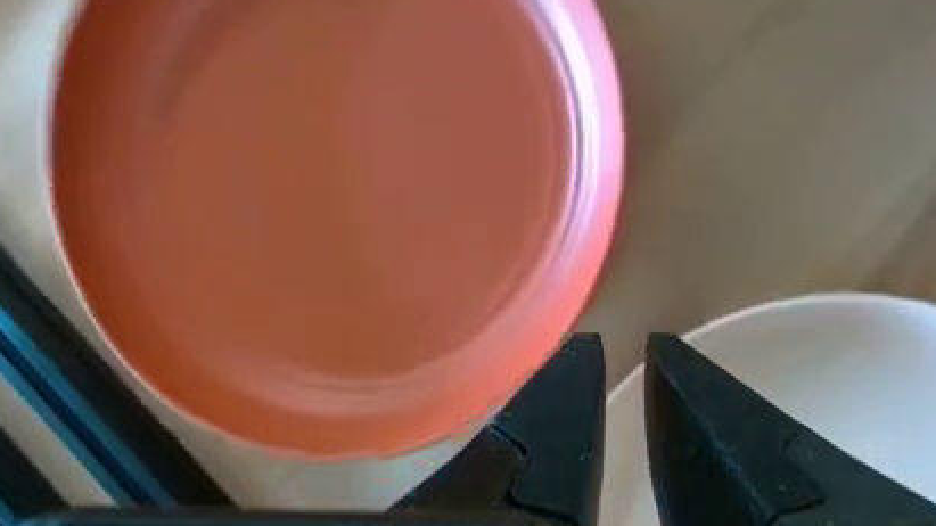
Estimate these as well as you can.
(1) Along the gripper's pointing direction, how far is the fingertip plane from the cream plate @ (880, 426)?
A: 15.2 cm
B: 9.9 cm
Solution: B
(2) how far left right up down to get on the cream plate @ (880, 426)
A: 8.8 cm left, 7.8 cm up
B: 8.8 cm right, 7.8 cm down
C: 8.8 cm right, 7.8 cm up
D: 8.8 cm left, 7.8 cm down
Solution: B
(3) What tool-frame translation puts the tip on the terracotta plate @ (335, 130)?
A: 9.2 cm left, 0.2 cm up, 16.0 cm forward
B: 9.2 cm right, 0.2 cm up, 16.0 cm forward
Solution: A
